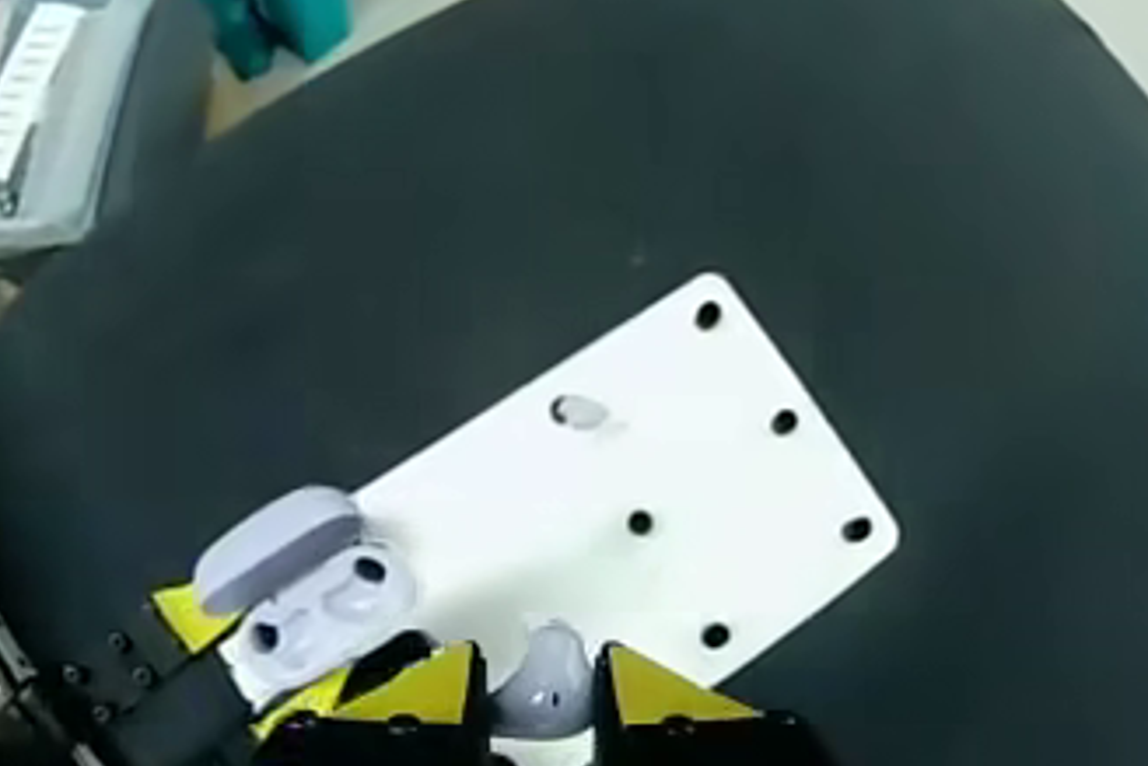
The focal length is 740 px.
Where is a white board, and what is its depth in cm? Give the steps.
Location: (509, 515)
Opposite edges: (535, 383), (723, 678)
Span in pixels = √((723 - 535)² + (678 - 383)²) = 350 px
True span ≈ 15.9 cm
Distance = focal length · true span / span in pixels = 740 · 15.9 / 350 = 33.6 cm
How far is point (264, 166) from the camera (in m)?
0.389
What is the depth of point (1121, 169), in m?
0.365
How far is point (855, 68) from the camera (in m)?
0.388
